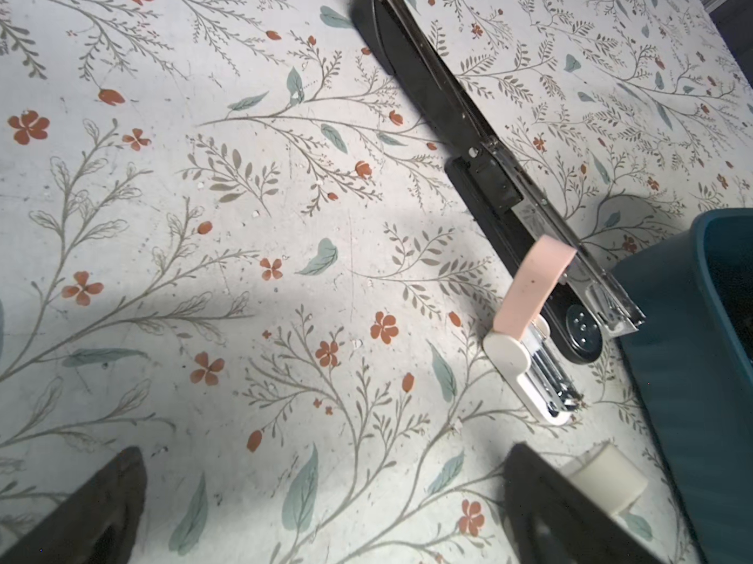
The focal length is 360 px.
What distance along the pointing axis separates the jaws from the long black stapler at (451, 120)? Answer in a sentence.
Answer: The along-axis distance from the fingertips to the long black stapler at (451, 120) works out to 197 millimetres.
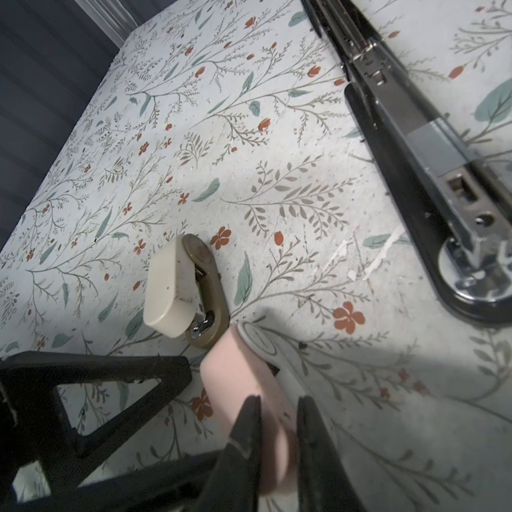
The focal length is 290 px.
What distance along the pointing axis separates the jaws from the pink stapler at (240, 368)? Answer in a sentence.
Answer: The along-axis distance from the fingertips to the pink stapler at (240, 368) works out to 18 millimetres.
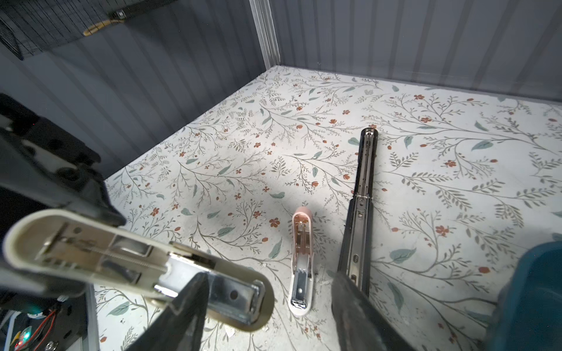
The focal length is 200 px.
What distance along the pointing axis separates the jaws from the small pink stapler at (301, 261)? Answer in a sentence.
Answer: The along-axis distance from the fingertips to the small pink stapler at (301, 261) works out to 109 millimetres.
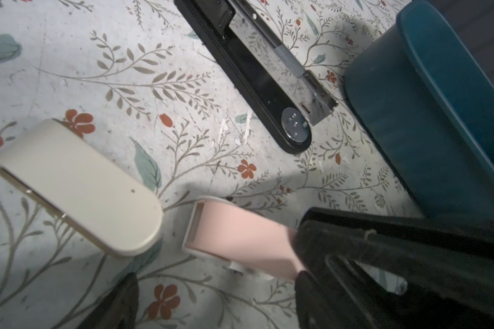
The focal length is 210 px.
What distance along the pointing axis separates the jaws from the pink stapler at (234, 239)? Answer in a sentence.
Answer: The along-axis distance from the fingertips to the pink stapler at (234, 239) works out to 9 millimetres.
